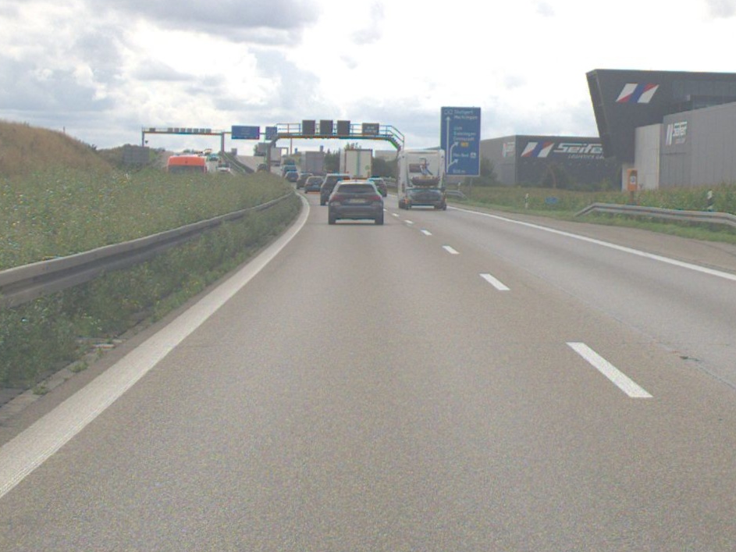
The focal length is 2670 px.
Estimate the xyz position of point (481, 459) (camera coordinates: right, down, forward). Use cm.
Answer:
(63, 101, 1486)

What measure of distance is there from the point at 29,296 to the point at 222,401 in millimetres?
2901

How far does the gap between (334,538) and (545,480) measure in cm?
253

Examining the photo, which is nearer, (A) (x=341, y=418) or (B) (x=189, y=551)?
(B) (x=189, y=551)

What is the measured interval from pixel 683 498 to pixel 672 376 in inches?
303

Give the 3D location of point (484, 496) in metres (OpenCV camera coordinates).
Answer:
(0.57, 1.07, 13.07)

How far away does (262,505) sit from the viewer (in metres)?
12.6

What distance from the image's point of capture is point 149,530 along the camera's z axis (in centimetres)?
1183

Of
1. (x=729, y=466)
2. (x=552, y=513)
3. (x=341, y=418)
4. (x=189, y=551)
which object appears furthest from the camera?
(x=341, y=418)

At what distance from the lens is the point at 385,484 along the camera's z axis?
13.5 meters

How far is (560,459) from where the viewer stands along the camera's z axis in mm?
14820

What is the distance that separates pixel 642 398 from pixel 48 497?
22.5 ft

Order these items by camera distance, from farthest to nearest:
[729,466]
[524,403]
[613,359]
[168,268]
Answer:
[168,268], [613,359], [524,403], [729,466]

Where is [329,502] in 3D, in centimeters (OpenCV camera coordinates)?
(-18, 107, 1277)

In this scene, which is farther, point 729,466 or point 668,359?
point 668,359

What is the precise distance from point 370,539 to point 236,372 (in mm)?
9863

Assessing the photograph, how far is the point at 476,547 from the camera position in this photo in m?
11.3

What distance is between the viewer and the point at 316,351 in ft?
77.6

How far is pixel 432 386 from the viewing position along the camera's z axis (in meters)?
19.7

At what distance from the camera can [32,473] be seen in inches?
551

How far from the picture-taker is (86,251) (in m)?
25.9

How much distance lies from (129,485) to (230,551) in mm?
2410
